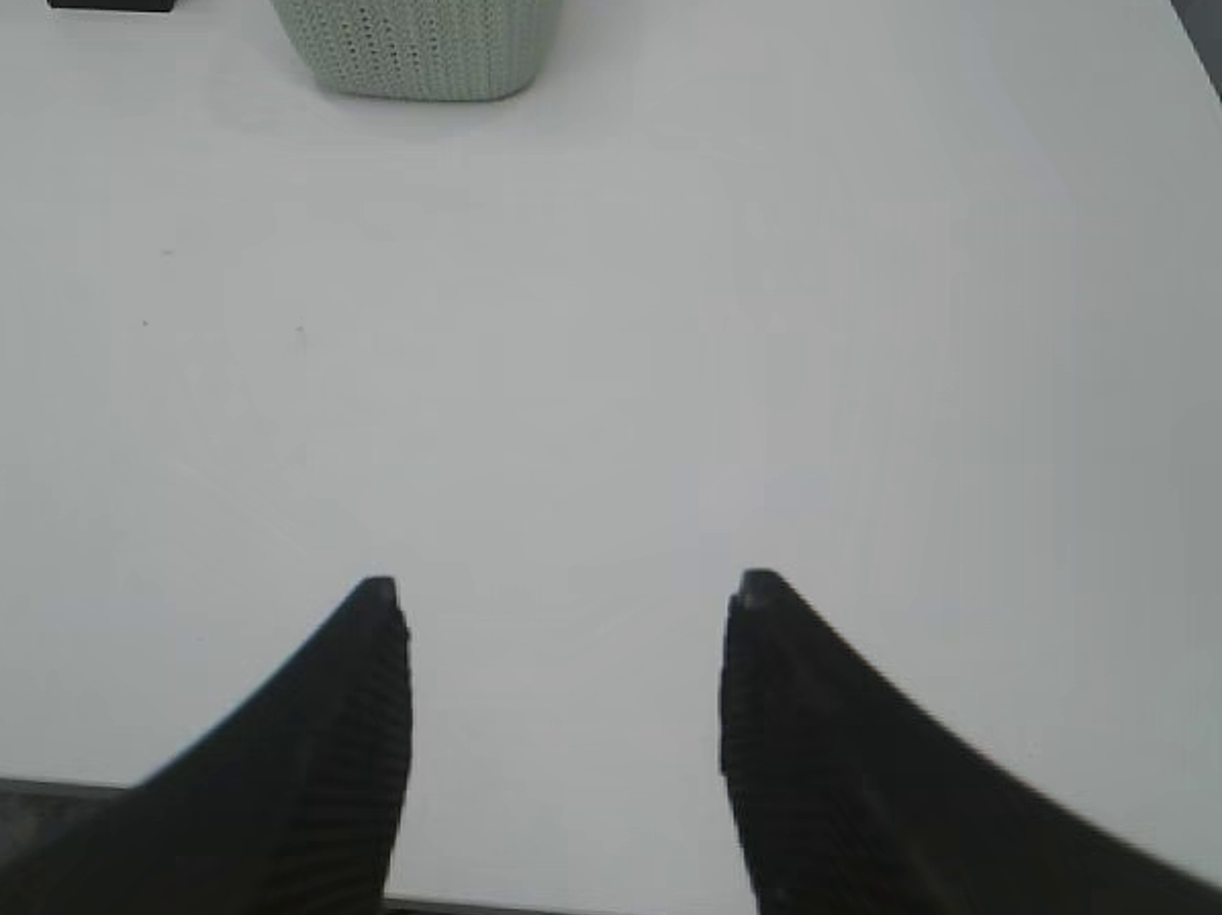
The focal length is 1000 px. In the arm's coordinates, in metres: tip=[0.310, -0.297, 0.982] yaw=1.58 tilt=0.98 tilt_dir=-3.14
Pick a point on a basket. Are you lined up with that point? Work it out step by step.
Basket: pixel (417, 21)
Where the gripper would land, going straight down: (548, 854)
Error right in the image ≈ -0.060 m
Error up in the image ≈ 0.359 m
Image right, in the arm's axes = (cos(yaw), sin(yaw)) = (cos(1.58), sin(1.58)) = (-0.009, 1.000)
Image up, in the arm's axes = (-sin(yaw), cos(yaw)) = (-1.000, -0.009)
Move = error right × image right + error up × image up = -0.060 × (-0.009, 1.000) + 0.359 × (-1.000, -0.009) = (-0.358, -0.063) m
Goal = tip + move = (0.310, -0.297) + (-0.358, -0.063) = (-0.048, -0.360) m
Distance to move = √((-0.358)² + (-0.063)²) = 0.364 m
Lined up (within 0.02 m)? 0.364 ≥ 0.02, so no
